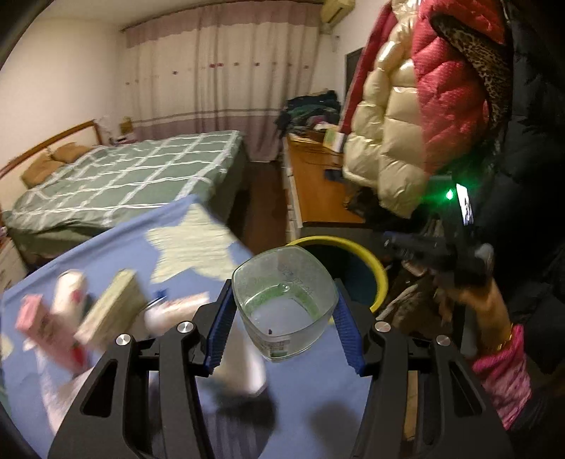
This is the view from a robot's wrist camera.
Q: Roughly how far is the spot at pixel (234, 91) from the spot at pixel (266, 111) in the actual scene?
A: Close to 52 cm.
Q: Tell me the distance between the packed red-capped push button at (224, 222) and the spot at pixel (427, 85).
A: The camera can't see the packed red-capped push button from here.
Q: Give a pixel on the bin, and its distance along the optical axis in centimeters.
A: (374, 263), 44 cm
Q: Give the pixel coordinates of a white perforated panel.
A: I don't see a white perforated panel.
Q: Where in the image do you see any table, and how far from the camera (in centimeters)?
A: (184, 226), 43 cm
